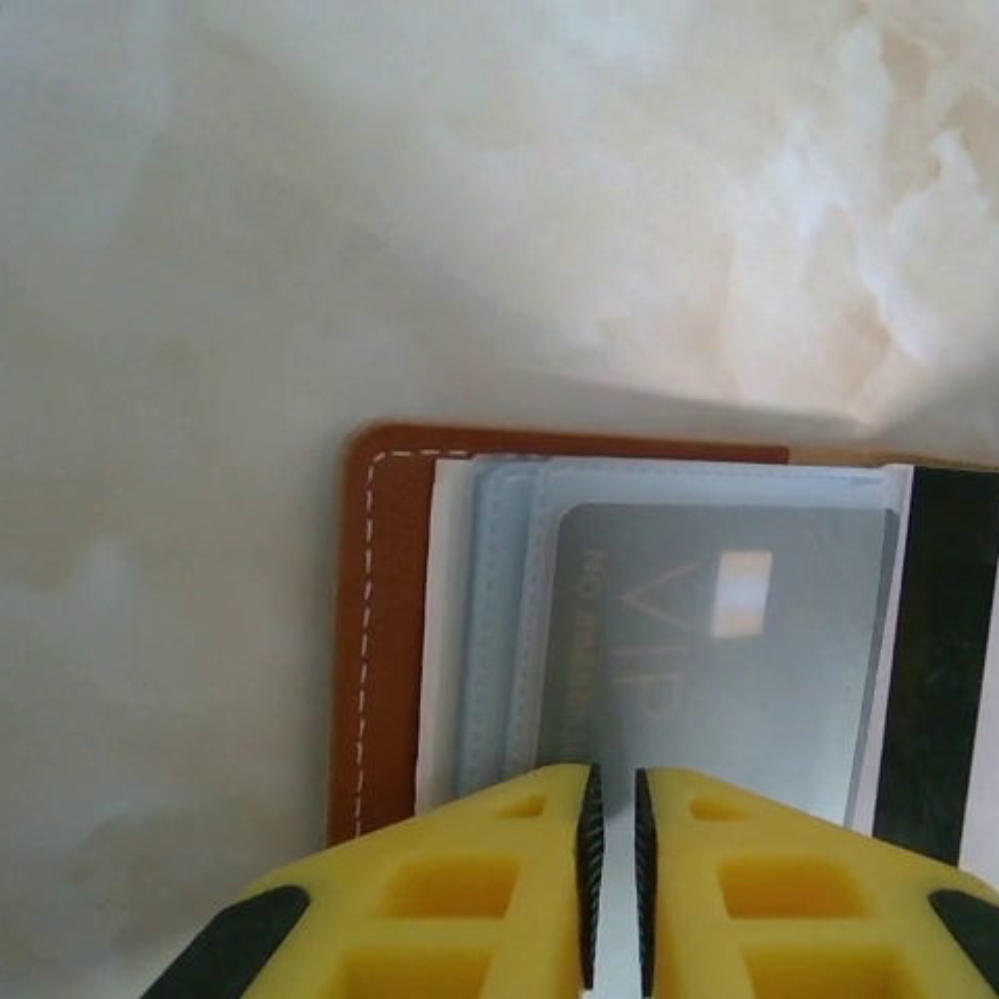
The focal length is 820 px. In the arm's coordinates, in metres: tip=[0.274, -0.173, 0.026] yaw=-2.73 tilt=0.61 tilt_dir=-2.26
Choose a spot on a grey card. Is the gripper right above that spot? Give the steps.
Grey card: pixel (721, 648)
Going straight down, the gripper lands at: (603, 791)
Error right in the image ≈ 0.017 m
Error up in the image ≈ 0.016 m
Image right, in the arm's axes = (cos(yaw), sin(yaw)) = (cos(-2.73), sin(-2.73)) = (-0.916, -0.400)
Image up, in the arm's axes = (-sin(yaw), cos(yaw)) = (0.400, -0.916)
Move = error right × image right + error up × image up = 0.017 × (-0.916, -0.400) + 0.016 × (0.400, -0.916) = (-0.009, -0.021) m
Goal = tip + move = (0.274, -0.173) + (-0.009, -0.021) = (0.265, -0.194) m
Distance to move = √((-0.009)² + (-0.021)²) = 0.023 m
Lined up (within 0.02 m)? 0.023 ≥ 0.02, so no
